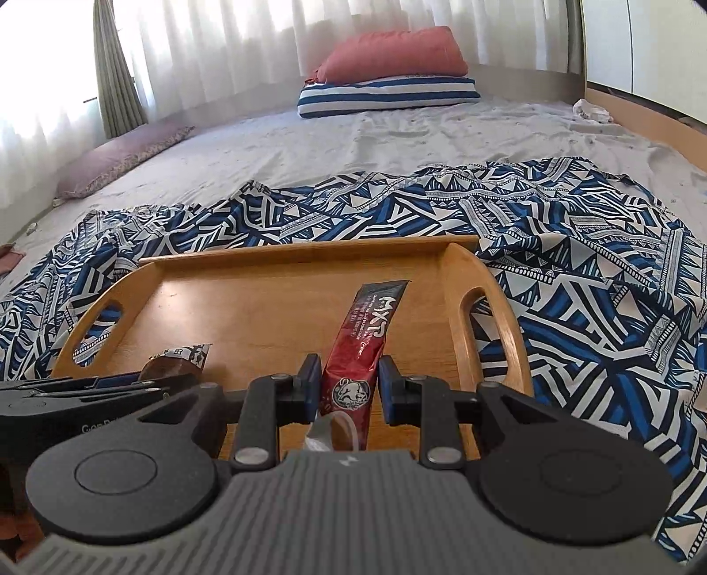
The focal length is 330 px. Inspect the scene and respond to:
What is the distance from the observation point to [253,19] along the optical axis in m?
1.096

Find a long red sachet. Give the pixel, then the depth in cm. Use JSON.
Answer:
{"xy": [363, 345], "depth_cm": 14.4}

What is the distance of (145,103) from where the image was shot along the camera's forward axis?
1.315 meters

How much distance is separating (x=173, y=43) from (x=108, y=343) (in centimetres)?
164.1

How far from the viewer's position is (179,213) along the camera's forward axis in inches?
18.92

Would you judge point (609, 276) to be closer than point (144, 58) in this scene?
Yes

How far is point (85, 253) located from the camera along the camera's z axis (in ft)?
1.515

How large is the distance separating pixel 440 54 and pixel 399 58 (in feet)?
0.485

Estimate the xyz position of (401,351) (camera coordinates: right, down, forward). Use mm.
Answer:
(35, 48, 221)

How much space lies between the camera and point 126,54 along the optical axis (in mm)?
1082

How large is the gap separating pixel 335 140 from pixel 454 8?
3.343 ft

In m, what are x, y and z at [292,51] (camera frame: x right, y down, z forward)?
(-0.254, -1.025, 1.200)

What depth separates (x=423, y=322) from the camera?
0.788ft

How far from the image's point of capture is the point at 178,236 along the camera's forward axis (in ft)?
1.338

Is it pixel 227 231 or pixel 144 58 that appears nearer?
pixel 227 231

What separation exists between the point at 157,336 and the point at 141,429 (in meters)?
0.241

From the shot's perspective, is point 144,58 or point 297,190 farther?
point 144,58

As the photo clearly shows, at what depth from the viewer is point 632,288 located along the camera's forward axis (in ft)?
0.659
